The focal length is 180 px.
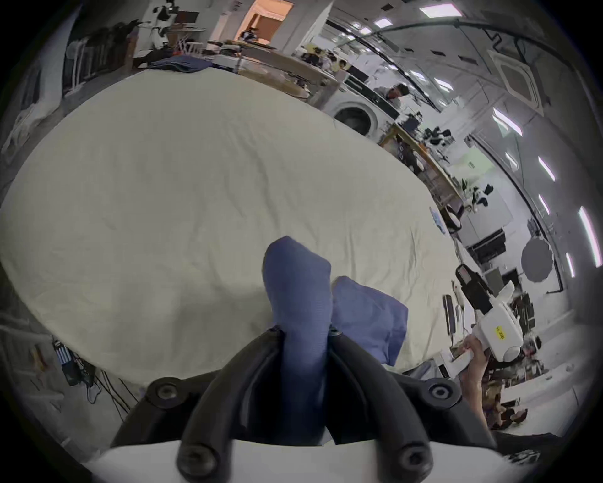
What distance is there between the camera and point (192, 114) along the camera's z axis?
330mm

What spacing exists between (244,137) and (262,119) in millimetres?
158

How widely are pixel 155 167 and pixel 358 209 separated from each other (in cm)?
49.0

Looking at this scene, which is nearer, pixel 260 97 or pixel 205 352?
pixel 205 352

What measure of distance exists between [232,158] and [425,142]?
5.019m

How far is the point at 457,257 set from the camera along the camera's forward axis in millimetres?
893

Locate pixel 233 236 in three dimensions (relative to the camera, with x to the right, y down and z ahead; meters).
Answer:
(-0.107, -0.009, 0.266)

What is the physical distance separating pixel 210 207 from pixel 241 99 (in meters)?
0.503

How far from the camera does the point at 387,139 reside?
1440mm

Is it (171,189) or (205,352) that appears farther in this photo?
(171,189)

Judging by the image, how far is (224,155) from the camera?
0.325 m

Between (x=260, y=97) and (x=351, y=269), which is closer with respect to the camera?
(x=351, y=269)

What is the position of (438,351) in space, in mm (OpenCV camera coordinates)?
(446, 357, 399)

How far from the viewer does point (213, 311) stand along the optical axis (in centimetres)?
20.6

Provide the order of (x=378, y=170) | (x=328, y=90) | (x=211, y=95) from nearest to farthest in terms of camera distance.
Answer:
1. (x=211, y=95)
2. (x=378, y=170)
3. (x=328, y=90)

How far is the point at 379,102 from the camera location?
3.577 feet

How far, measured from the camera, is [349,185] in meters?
0.518

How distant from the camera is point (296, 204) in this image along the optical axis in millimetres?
367

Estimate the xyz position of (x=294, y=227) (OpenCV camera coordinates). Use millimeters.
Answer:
(-14, -27, 336)

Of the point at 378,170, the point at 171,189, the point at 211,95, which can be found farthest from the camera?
the point at 378,170

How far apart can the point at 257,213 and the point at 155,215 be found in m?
0.173

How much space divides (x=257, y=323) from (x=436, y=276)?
0.689 metres

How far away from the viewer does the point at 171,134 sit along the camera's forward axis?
275 millimetres
